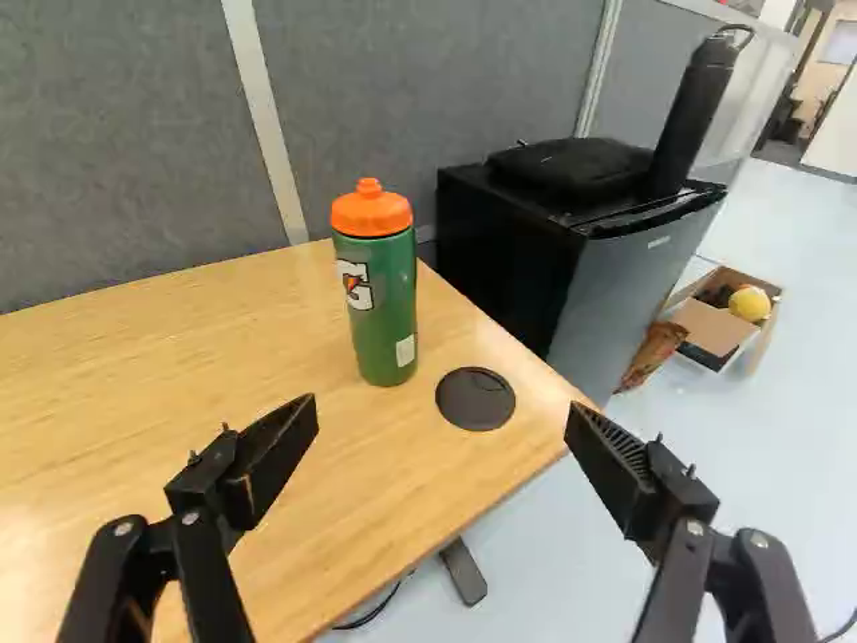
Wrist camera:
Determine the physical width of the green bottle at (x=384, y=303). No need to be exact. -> Close to 7 cm.
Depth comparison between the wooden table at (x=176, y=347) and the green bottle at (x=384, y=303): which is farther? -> That's the wooden table.
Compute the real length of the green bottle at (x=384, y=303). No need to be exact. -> Looks like 21 cm.
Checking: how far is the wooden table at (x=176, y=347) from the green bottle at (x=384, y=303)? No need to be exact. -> About 32 cm.
